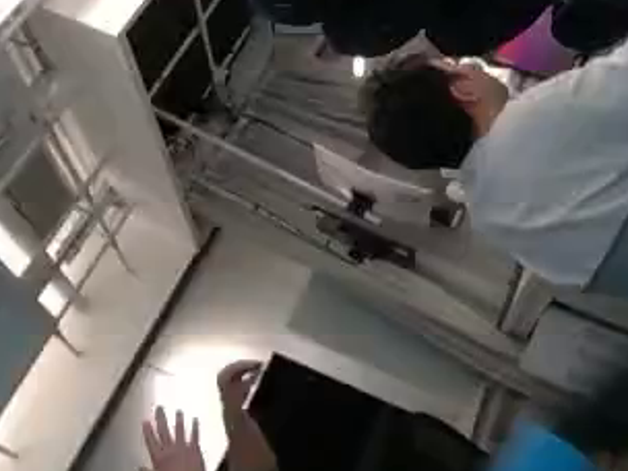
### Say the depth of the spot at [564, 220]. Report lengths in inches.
46.6

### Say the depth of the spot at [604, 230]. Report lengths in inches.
46.2

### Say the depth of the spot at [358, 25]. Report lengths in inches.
4.7

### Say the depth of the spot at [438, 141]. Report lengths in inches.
49.9

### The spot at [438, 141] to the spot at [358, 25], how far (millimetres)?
1169

